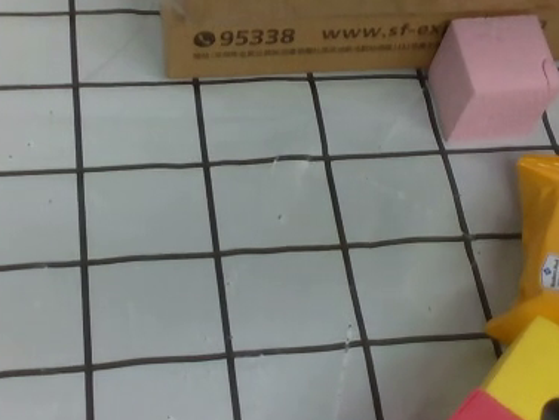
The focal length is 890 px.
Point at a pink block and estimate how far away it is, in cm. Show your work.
Location: (494, 76)
Opposite edges: (430, 82), (557, 74)
Span in the image = √((557 − 430)² + (82 − 74)²) = 127 px
Physical span ≈ 5.4 cm
Depth = focal length × physical span / span in the image = 890 × 5.4 / 127 = 37.8 cm
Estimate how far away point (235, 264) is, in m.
0.34
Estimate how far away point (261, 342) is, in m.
0.33
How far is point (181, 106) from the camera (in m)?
0.38
